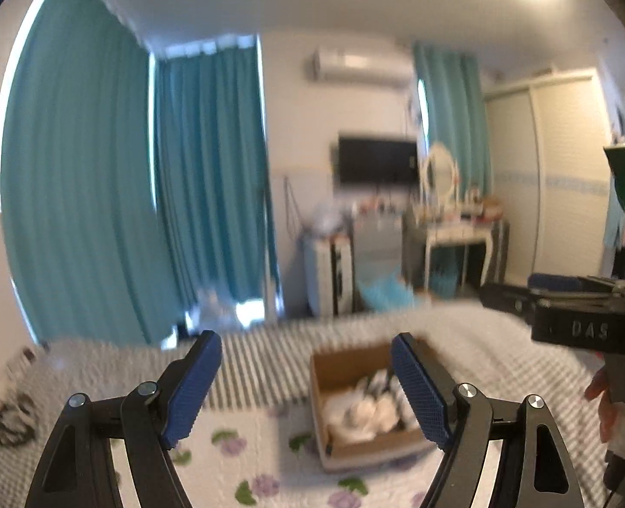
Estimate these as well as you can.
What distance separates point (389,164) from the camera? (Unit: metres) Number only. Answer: 2.08
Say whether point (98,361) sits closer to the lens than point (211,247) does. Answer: Yes
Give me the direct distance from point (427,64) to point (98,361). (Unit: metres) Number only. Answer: 3.05
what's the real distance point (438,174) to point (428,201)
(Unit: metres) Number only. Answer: 0.30
